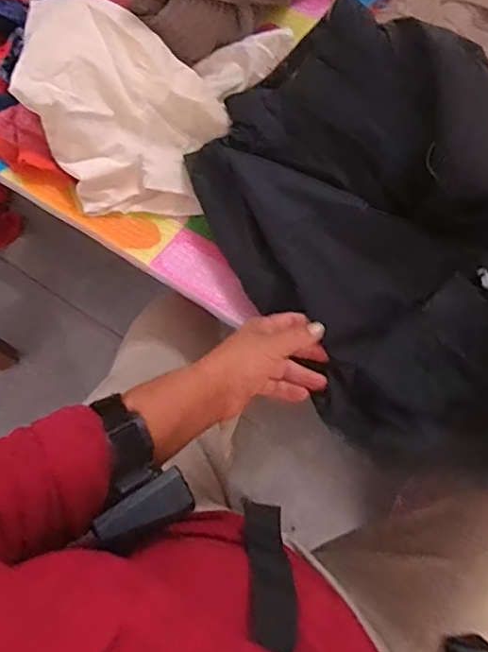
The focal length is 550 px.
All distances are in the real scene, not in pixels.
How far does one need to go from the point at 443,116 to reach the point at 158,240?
13.14 inches

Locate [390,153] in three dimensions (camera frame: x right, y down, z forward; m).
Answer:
(0.159, -0.187, 0.565)

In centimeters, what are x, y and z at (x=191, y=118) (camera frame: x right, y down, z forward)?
(-6.2, -24.5, 62.4)

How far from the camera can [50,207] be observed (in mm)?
618

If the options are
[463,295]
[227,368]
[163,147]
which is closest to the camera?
[227,368]

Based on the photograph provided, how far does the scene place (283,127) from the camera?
609 mm

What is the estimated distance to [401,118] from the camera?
54.8 centimetres

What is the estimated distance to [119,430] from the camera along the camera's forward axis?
1.434 ft

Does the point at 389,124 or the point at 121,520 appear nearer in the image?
the point at 121,520

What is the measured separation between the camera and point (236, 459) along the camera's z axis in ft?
3.669

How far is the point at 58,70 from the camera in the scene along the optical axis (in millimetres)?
589

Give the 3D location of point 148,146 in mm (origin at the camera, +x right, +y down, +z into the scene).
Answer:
(-109, -207, 617)

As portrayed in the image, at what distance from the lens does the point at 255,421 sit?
1118mm

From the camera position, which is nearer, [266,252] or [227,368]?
[227,368]

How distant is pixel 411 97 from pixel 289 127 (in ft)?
0.469

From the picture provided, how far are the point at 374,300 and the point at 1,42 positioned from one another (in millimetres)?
594

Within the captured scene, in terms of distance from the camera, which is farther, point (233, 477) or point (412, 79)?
point (233, 477)

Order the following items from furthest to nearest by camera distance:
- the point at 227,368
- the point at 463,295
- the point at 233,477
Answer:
the point at 233,477 → the point at 463,295 → the point at 227,368

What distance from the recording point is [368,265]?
553 millimetres

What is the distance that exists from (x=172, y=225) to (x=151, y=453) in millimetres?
280

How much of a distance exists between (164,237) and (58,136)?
0.540 feet

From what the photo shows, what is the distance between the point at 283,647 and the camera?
356 millimetres

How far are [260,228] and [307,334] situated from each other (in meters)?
0.132
